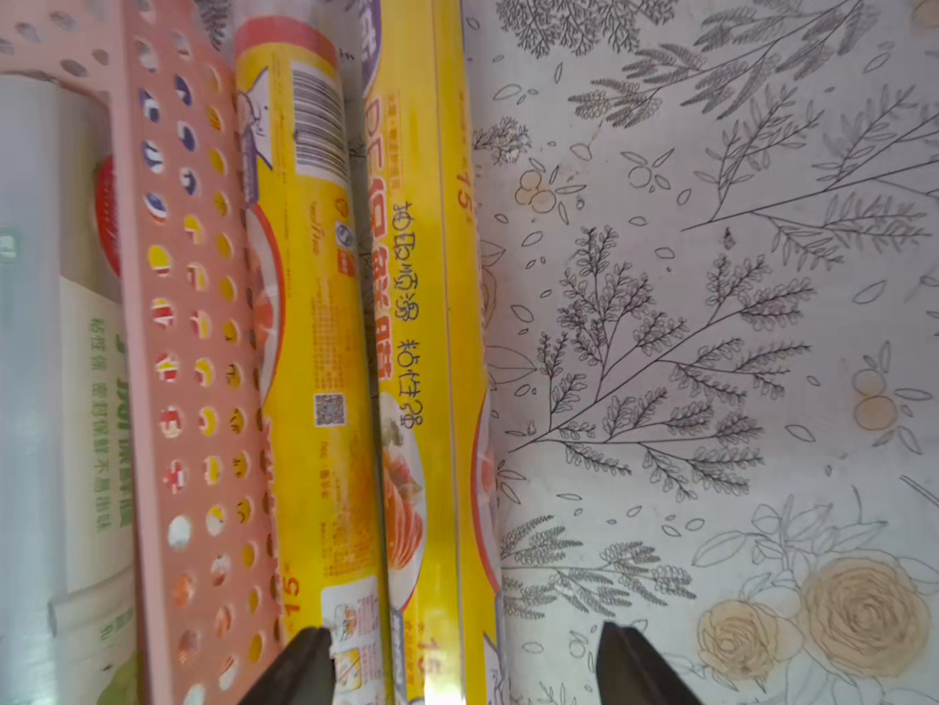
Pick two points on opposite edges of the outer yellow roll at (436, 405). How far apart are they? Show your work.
Actual size ~ 3.7 cm
Edge pixels: (381, 409), (488, 403)
Size in pixels = sqrt((488 - 381)**2 + (409 - 403)**2) = 107 px
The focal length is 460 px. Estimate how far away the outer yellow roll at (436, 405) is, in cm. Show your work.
Distance = focal length * actual size / size in pixels = 460 * 3.7 / 107 = 15.9 cm
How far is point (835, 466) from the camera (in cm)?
16.1
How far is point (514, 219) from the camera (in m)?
0.183
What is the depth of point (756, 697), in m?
0.162
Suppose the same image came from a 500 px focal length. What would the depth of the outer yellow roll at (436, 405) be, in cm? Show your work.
Distance = focal length * actual size / size in pixels = 500 * 3.7 / 107 = 17.3 cm
